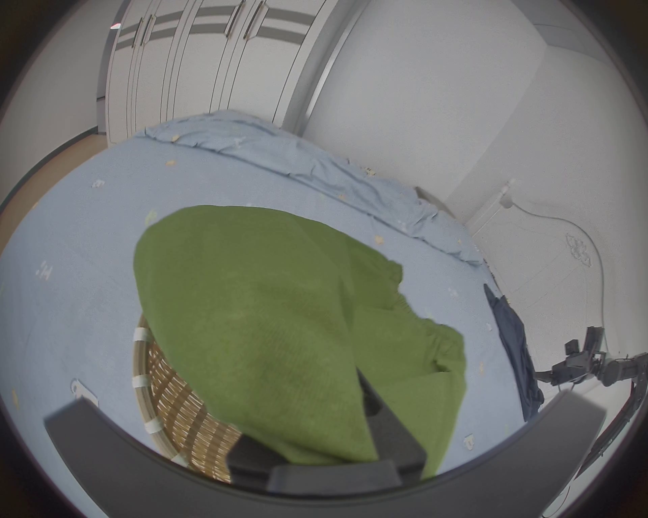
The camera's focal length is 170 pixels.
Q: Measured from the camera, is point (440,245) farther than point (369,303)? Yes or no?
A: yes
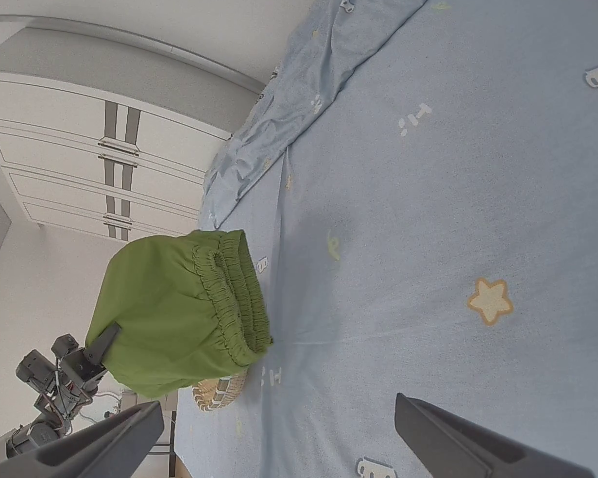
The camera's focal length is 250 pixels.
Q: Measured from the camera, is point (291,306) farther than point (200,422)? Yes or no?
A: no
